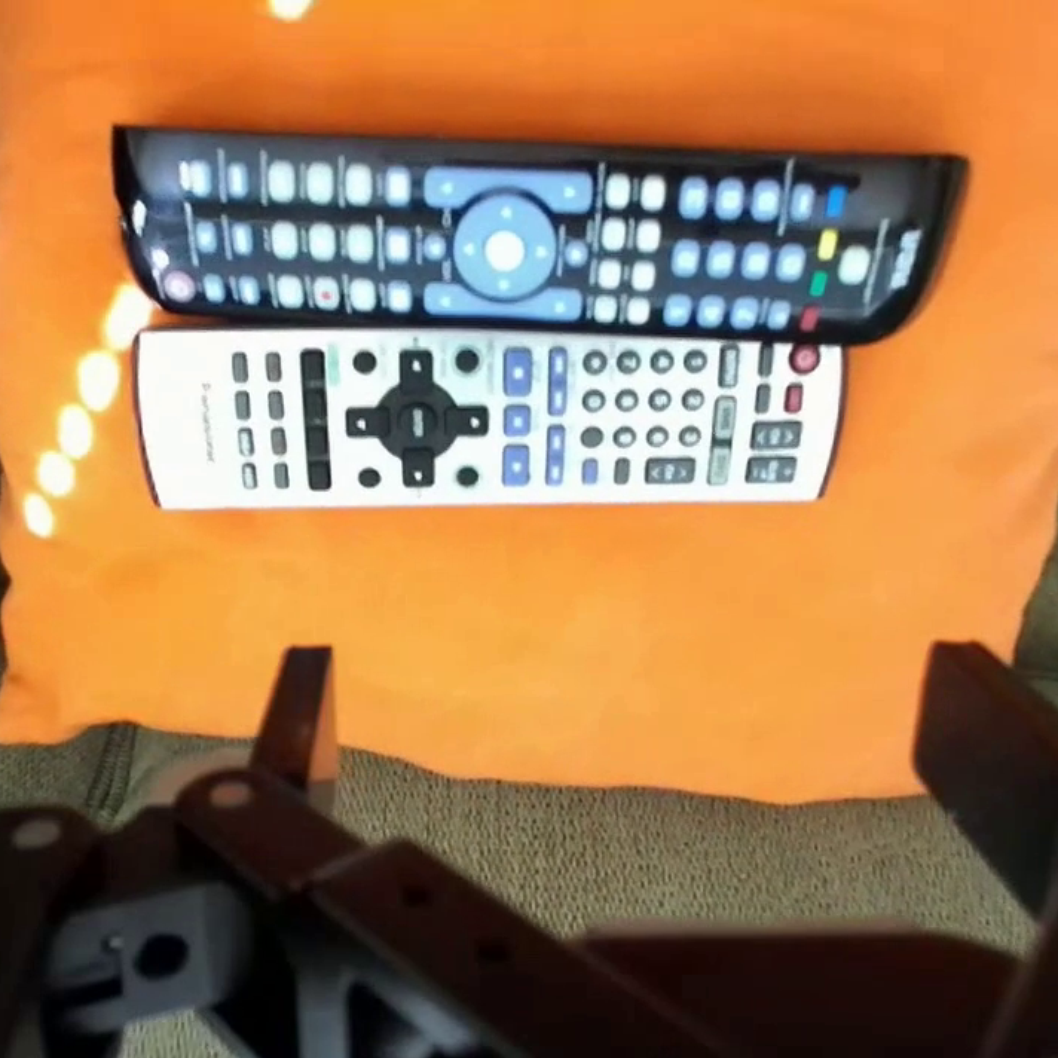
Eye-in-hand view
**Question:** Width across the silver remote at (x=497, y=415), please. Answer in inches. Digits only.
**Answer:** 2.0

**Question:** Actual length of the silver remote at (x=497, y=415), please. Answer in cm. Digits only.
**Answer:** 19.8

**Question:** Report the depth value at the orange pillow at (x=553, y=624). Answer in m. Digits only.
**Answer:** 0.347

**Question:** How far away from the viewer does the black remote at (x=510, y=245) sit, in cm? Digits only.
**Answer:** 27.9

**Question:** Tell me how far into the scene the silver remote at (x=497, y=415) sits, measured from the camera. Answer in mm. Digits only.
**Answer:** 309

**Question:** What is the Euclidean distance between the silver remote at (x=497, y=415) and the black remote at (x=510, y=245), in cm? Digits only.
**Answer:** 5.0

